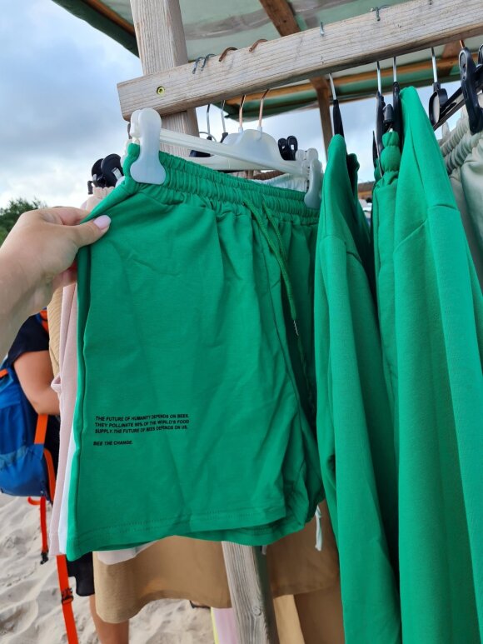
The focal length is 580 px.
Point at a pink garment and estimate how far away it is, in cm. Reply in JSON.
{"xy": [69, 377], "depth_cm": 65.5}
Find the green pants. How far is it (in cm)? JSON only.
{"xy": [194, 365], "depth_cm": 64.6}
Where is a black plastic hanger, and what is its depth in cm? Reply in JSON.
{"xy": [381, 114], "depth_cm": 67.1}
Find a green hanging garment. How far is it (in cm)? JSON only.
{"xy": [356, 411], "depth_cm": 56.9}
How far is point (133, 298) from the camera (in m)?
0.619
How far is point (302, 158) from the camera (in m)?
0.820
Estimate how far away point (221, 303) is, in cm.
67.3
